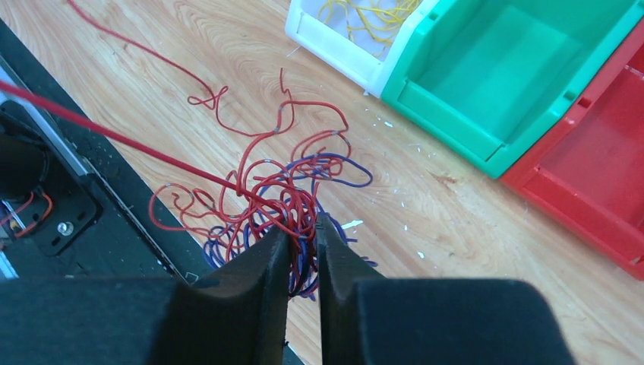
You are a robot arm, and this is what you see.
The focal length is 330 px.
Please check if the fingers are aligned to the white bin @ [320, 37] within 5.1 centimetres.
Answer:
Yep
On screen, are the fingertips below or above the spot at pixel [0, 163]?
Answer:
Below
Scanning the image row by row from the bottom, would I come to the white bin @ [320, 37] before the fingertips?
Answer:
Nope
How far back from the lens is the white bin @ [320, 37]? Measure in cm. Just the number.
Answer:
30.6
